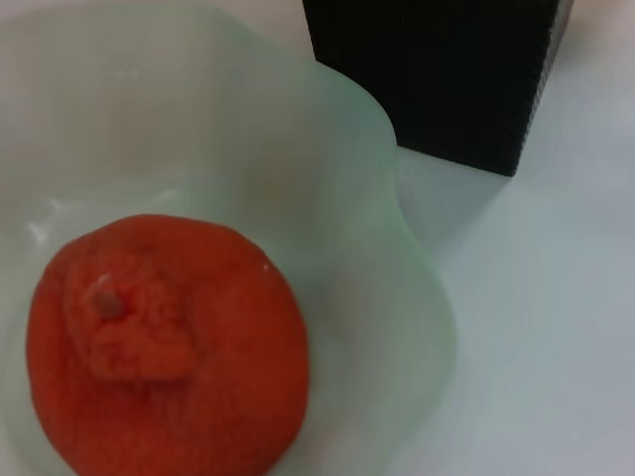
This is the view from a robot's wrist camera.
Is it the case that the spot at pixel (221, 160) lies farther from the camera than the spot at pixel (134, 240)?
Yes.
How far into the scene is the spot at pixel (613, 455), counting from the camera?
It's roughly 9.0 inches from the lens.
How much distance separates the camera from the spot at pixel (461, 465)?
9.2 inches.
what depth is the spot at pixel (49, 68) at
Around 10.4 inches.
